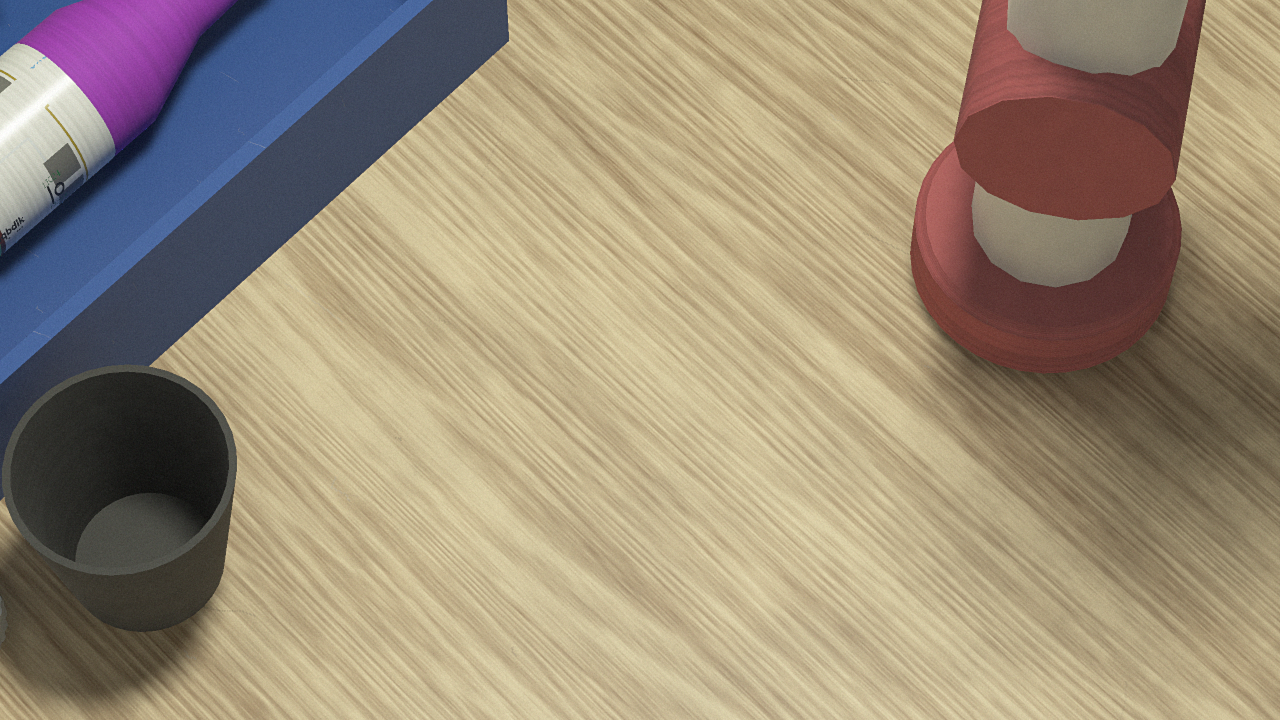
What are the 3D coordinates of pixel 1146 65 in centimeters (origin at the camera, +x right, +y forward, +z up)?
(18.0, 121.6, 10.5)

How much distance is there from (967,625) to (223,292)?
327 millimetres

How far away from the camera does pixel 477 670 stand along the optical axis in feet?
4.289

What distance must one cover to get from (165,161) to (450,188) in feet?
0.387

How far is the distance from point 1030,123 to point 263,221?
1.066 feet

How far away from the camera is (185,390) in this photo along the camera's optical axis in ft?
4.181

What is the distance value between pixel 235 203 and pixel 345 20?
137 mm

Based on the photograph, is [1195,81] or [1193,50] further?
[1195,81]

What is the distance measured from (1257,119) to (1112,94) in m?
0.235

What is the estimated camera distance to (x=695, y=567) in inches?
52.28

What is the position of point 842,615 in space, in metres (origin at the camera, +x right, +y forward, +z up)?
(0.078, 1.318, -0.098)

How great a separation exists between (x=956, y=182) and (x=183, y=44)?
31.9 centimetres

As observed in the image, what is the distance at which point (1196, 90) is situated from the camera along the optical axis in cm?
143.1

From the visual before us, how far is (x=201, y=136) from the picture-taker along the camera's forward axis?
4.646 ft

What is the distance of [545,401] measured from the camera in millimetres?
1362

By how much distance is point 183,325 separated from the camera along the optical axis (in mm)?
1370

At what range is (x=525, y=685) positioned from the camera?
1304 millimetres

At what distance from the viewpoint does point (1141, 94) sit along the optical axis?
3.982 ft

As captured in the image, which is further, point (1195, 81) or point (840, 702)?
point (1195, 81)

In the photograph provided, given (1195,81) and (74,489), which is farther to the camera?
(1195,81)

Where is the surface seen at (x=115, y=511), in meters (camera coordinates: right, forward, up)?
(-0.204, 1.334, -0.059)
